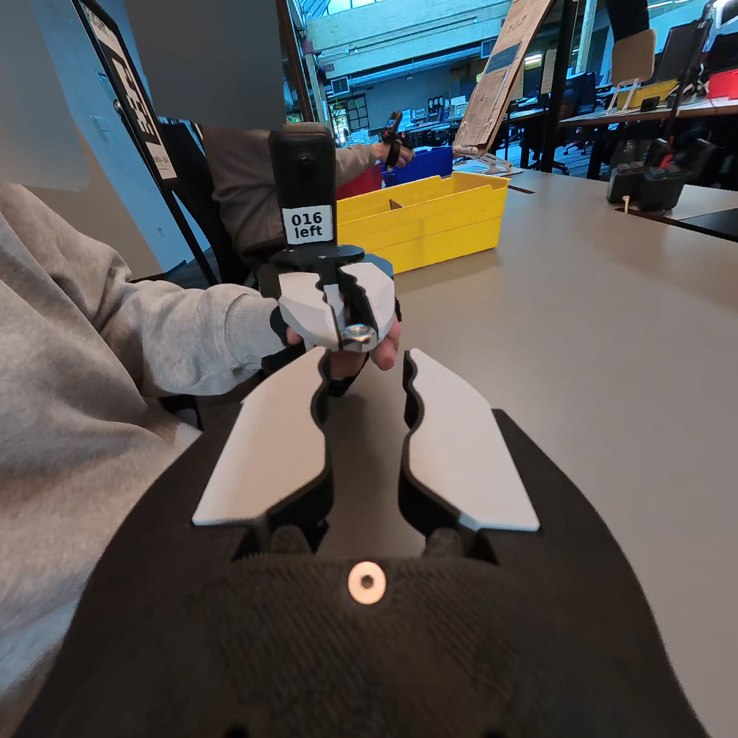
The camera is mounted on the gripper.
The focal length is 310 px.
Out of the spot at column 302, row 230 and the spot at column 720, row 212, which is closer in?

the spot at column 302, row 230

Which is at a greater distance from the camera, the black case at column 647, row 183 or the spot at column 325, row 512?

the black case at column 647, row 183

Work out how far the spot at column 325, row 512 is from the black case at column 647, row 183. Report lengths in m.

0.741 meters

